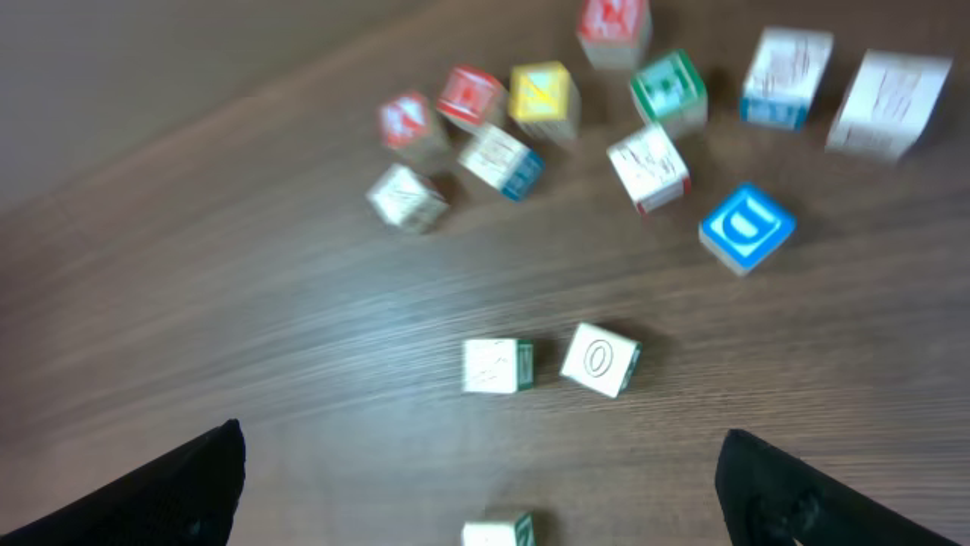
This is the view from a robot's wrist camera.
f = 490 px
Estimate how far the pale wooden cube at <884, 114> sits to the left or right of the gripper tips. In millimetres, please. Just the number. Use signs: + is right.
=> +175
In the robot's wrist image, does the tool tip move up or down to aim at the pale wooden cube at <884, 114>?
=> up
how far ahead of the gripper tips is the pale wooden cube at <884, 114> along its axis
In millimetres, please. Just the number.
=> 151
